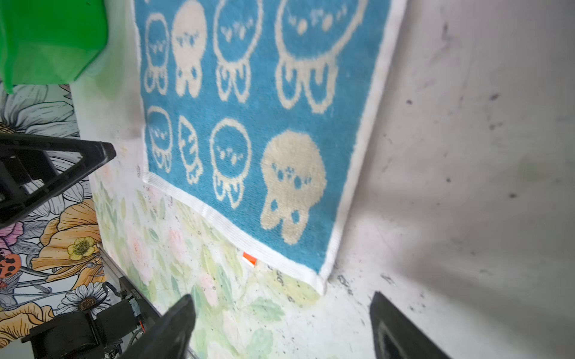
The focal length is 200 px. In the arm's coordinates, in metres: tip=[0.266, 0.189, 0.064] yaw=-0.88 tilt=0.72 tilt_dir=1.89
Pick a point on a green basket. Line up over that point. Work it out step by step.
Green basket: pixel (52, 33)
Going straight down, the gripper lands at: (323, 262)
Error right in the picture ≈ -0.339 m
Error up in the picture ≈ 0.191 m
Picture right, in the arm's axes = (cos(yaw), sin(yaw)) = (cos(-0.88), sin(-0.88)) = (0.637, -0.771)
Picture up, in the arm's axes = (-sin(yaw), cos(yaw)) = (0.771, 0.637)
Move = error right × picture right + error up × picture up = -0.339 × (0.637, -0.771) + 0.191 × (0.771, 0.637) = (-0.069, 0.383) m
Goal = tip + move = (0.266, 0.189) + (-0.069, 0.383) = (0.197, 0.572) m
Length of the move = √((-0.069)² + 0.383²) = 0.389 m
Lined up already (within 0.02 m)? 0.389 ≥ 0.02, so no
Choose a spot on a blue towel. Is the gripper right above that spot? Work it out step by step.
Blue towel: pixel (262, 77)
Going straight down, the gripper lands at: (323, 262)
Error right in the picture ≈ -0.046 m
Error up in the picture ≈ 0.106 m
Picture right, in the arm's axes = (cos(yaw), sin(yaw)) = (cos(-0.88), sin(-0.88)) = (0.637, -0.771)
Picture up, in the arm's axes = (-sin(yaw), cos(yaw)) = (0.771, 0.637)
Move = error right × picture right + error up × picture up = -0.046 × (0.637, -0.771) + 0.106 × (0.771, 0.637) = (0.052, 0.103) m
Goal = tip + move = (0.266, 0.189) + (0.052, 0.103) = (0.318, 0.292) m
Length of the move = √(0.052² + 0.103²) = 0.115 m
Lined up (within 0.02 m)? 0.115 ≥ 0.02, so no
